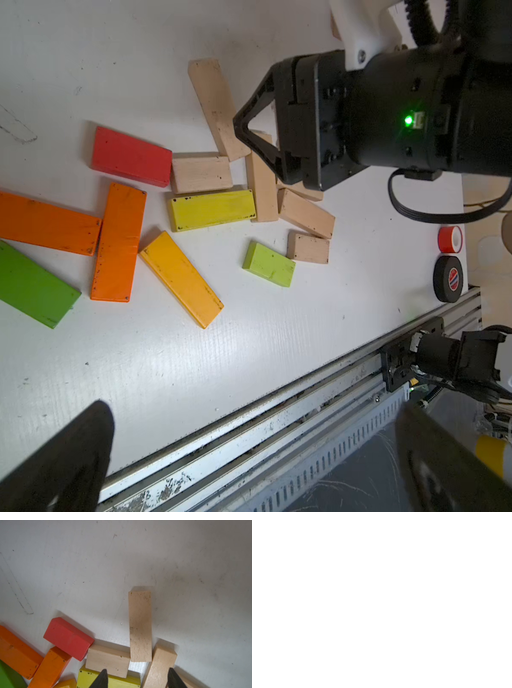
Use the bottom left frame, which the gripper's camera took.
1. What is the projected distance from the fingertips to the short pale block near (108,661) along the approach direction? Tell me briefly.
1.8 inches ahead.
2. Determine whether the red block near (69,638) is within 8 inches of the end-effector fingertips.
Yes
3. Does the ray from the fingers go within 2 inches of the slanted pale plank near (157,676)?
No
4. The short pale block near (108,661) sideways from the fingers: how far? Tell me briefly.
Something like 1.5 inches to the left.
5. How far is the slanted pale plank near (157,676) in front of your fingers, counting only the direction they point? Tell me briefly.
That'd be 1.6 inches.
